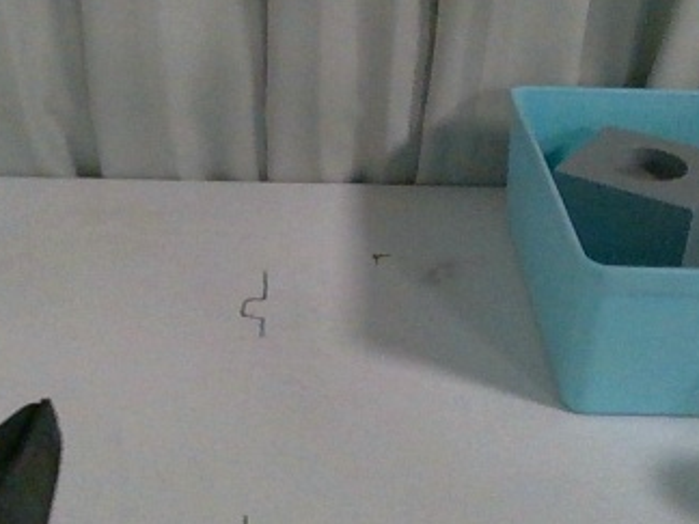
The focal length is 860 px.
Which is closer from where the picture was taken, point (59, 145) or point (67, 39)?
point (67, 39)

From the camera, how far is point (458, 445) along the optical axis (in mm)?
463

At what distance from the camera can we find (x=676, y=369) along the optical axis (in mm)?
461

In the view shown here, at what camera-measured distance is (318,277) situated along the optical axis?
587mm

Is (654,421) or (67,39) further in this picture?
(67,39)

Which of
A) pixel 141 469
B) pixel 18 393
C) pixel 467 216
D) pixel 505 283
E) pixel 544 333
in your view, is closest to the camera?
pixel 141 469

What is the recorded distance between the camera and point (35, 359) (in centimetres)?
50.9

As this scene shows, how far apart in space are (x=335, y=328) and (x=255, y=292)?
65 millimetres

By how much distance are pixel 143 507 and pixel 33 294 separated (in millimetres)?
201

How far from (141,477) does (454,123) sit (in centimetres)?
36.3

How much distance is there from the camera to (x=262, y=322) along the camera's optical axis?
1.789 feet

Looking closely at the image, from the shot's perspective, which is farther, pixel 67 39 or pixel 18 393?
pixel 67 39

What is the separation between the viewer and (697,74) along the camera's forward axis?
2.130 ft

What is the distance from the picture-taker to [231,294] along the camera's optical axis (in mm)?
568

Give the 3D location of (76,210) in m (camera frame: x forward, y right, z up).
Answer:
(0.649, -0.208, 0.040)

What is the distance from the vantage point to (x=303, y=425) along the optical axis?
471 millimetres

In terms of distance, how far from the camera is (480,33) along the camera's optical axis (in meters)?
0.61

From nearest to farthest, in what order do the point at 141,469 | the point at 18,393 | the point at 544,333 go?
1. the point at 141,469
2. the point at 18,393
3. the point at 544,333

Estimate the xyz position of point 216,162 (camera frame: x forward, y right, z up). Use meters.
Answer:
(0.685, -0.106, 0.080)

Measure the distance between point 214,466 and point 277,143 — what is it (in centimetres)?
30.2

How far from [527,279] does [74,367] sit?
29.3cm

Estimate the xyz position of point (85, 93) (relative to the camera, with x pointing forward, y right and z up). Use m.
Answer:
(0.647, -0.202, 0.129)

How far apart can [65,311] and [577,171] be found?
1.101ft
